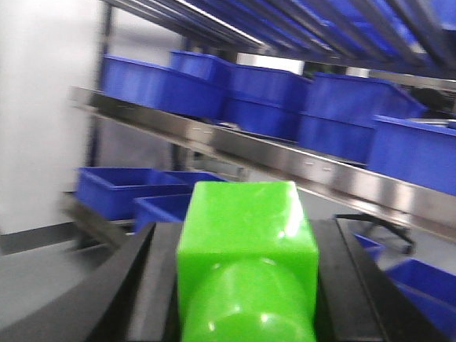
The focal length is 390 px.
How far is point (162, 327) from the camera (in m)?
0.080
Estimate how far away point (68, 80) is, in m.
2.050
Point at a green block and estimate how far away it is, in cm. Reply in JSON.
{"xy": [249, 253], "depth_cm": 8.5}
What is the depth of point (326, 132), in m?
1.681
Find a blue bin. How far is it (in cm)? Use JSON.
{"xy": [107, 190], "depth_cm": 184.6}
